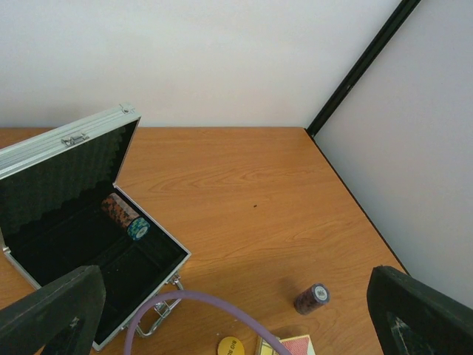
Fingertips to the case handle located at x=161, y=308: how far, in inches?
Answer: Something like 18 in.
